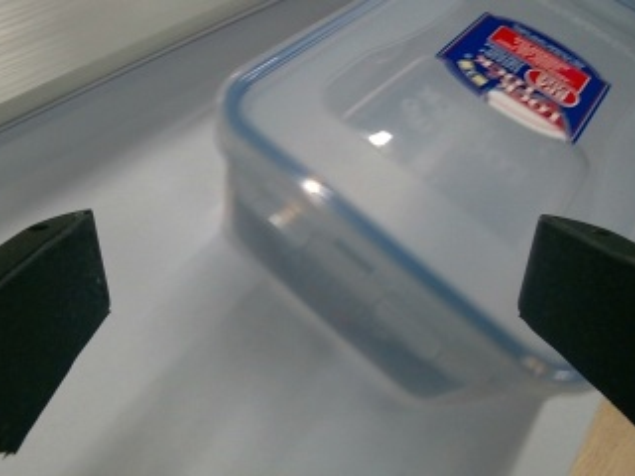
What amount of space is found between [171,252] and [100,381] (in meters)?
0.053

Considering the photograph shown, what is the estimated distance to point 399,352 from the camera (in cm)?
16.4

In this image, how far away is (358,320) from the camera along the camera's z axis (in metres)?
0.168

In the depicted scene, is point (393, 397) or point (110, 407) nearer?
point (110, 407)

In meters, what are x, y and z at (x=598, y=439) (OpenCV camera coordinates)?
(0.113, 0.081, 0.182)

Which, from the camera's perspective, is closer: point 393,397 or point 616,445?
point 393,397

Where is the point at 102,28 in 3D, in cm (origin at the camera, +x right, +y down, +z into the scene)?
(-10.3, -10.0, 19.7)

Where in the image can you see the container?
(477, 149)

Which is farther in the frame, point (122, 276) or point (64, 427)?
point (122, 276)

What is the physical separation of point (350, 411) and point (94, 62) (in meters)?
0.183

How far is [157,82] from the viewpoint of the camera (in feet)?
0.681

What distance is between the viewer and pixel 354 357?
16.3cm

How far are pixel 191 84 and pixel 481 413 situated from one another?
195 millimetres

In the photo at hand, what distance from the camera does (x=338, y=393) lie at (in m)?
0.155

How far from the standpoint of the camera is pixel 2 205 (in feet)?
0.522

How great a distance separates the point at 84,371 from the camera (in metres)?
0.138

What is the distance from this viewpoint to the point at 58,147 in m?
0.177

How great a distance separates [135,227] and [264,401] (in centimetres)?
8.4
